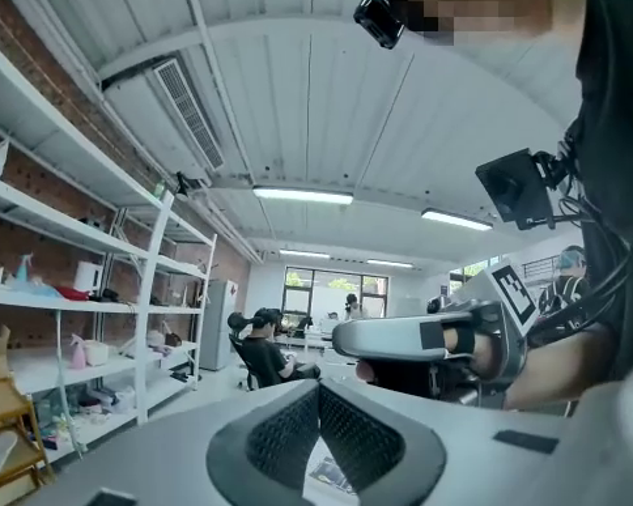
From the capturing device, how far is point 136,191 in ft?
3.38

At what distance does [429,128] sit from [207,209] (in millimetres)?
2642

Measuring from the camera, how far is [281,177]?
8.052 ft

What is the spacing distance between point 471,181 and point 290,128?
2.17 metres

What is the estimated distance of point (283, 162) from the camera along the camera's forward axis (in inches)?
86.25

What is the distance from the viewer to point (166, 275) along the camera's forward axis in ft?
6.39

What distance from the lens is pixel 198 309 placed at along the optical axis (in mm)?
1893

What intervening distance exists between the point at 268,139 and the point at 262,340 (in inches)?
74.11

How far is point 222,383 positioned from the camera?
77.16 inches

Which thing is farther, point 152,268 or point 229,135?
point 229,135

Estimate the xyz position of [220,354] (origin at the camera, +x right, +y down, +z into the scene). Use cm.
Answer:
(-140.5, 145.9, 245.8)

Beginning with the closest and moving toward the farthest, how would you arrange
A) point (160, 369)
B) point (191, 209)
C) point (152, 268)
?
1. point (152, 268)
2. point (160, 369)
3. point (191, 209)

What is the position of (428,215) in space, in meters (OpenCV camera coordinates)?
(1.441, -0.517, 2.387)

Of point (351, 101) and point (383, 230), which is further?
point (383, 230)

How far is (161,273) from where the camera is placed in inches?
74.34

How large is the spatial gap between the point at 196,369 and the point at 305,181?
2633mm

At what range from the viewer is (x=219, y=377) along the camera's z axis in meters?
2.13

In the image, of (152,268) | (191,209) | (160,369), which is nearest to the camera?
(152,268)

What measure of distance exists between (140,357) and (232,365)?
1849 mm

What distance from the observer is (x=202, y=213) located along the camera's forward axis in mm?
2453

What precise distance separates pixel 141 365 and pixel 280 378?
3.568 ft

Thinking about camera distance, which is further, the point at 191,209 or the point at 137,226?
the point at 191,209

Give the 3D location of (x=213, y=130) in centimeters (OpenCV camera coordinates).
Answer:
(-97.9, -122.3, 167.2)
